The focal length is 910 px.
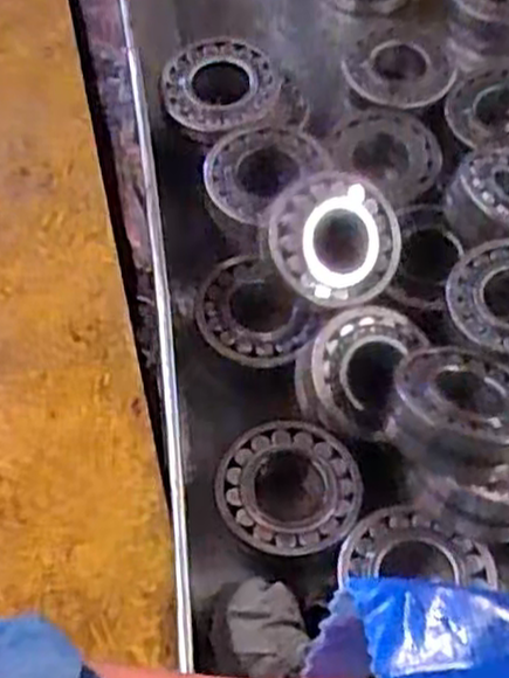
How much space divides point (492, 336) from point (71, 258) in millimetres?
548

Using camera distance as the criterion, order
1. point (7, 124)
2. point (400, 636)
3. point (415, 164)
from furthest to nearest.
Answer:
1. point (7, 124)
2. point (415, 164)
3. point (400, 636)

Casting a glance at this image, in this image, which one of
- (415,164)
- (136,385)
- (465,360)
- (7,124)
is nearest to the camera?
(465,360)

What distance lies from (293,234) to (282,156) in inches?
6.25

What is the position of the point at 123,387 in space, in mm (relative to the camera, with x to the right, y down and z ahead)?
(-138, 51, 959)

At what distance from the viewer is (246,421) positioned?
2.565 ft

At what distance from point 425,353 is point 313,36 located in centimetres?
52.6

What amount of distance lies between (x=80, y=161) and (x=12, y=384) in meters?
0.396

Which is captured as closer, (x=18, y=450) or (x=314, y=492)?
(x=314, y=492)

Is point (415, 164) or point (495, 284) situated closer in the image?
point (495, 284)

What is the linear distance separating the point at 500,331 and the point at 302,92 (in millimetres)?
357

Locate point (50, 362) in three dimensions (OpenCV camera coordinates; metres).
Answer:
(-0.223, 0.026, 0.997)

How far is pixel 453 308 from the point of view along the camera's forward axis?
757mm

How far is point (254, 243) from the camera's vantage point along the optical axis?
833 mm

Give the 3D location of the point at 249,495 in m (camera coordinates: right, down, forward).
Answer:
(-0.004, 0.125, 0.722)

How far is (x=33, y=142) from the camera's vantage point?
4.003 feet

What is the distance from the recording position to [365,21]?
1077 mm

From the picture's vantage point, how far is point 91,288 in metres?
1.063

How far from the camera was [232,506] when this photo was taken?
707mm

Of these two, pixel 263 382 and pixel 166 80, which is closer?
pixel 263 382

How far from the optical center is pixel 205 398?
0.795 metres

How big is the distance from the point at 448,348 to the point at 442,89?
313 millimetres

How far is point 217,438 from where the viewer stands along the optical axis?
2.582 ft
